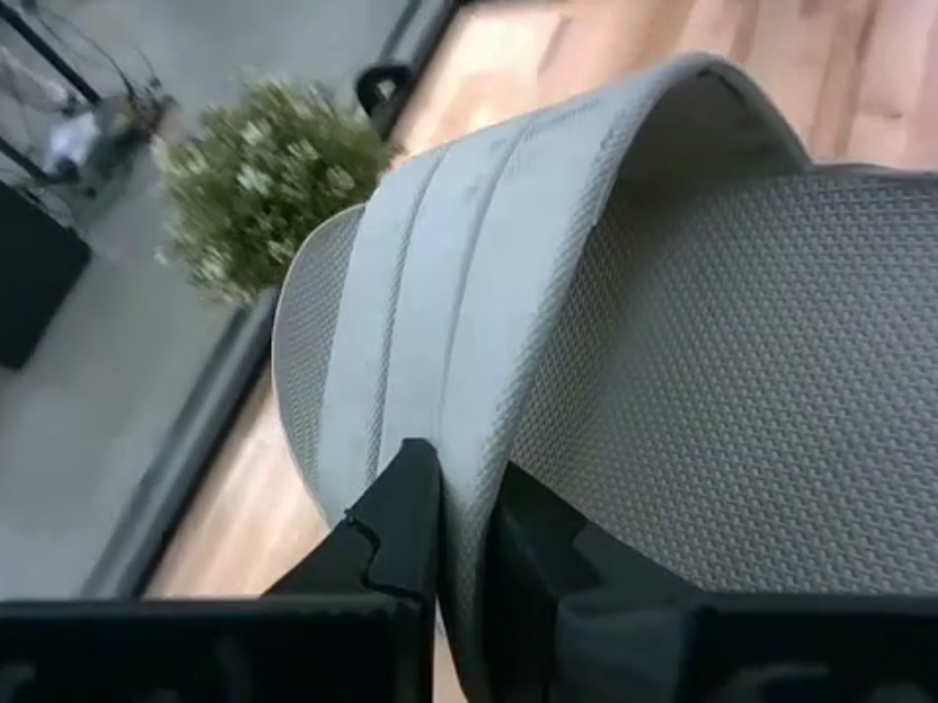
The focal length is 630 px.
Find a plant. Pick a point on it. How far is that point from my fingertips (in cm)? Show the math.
Where the fingertips would meet: at (445, 468), depth ≈ 11.0 cm
Plant: at (284, 163), depth ≈ 44.4 cm
Forward = object depth − fingertip depth = 44.4 − 11.0 = 33.4 cm
Right of the fingertips ≈ -8.2 cm
Down from the fingertips ≈ -15.6 cm
Distance = √(forward² + right² + down²) = √(33.4² + (-8.2)² + (-15.6)²) = 37.8 cm
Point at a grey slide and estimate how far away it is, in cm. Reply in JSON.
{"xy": [665, 313], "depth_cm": 14.6}
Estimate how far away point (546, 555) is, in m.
0.07
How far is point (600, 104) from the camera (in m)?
0.10
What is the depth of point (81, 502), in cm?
191.7
